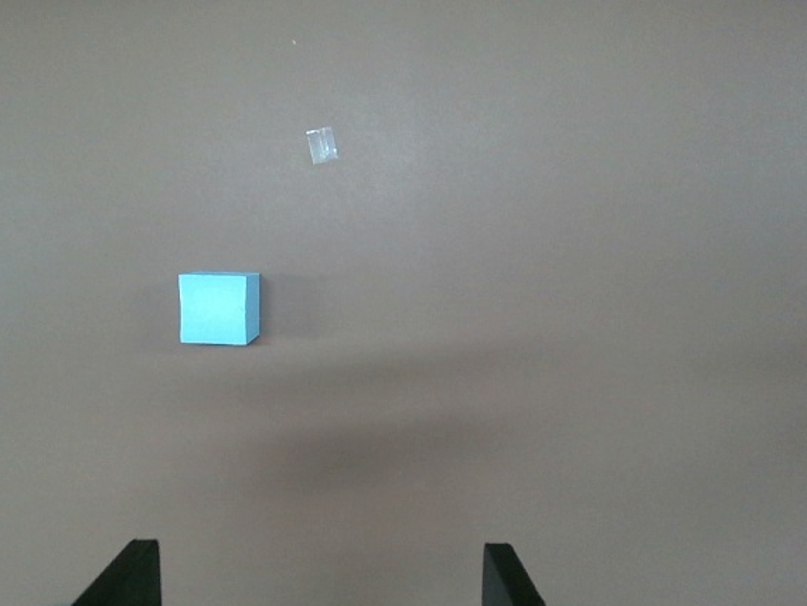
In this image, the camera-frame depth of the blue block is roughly 47.9 centimetres.
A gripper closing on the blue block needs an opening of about 7.2 centimetres.
